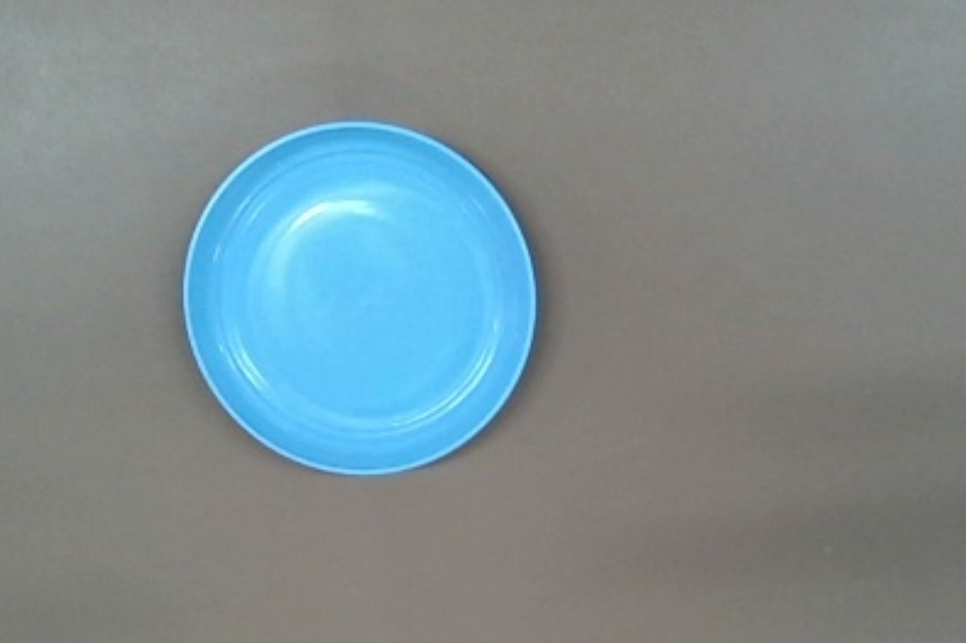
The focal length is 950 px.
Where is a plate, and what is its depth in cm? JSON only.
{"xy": [360, 292], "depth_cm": 55.2}
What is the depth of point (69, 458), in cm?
58.5
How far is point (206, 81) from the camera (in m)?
0.53
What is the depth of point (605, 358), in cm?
56.3
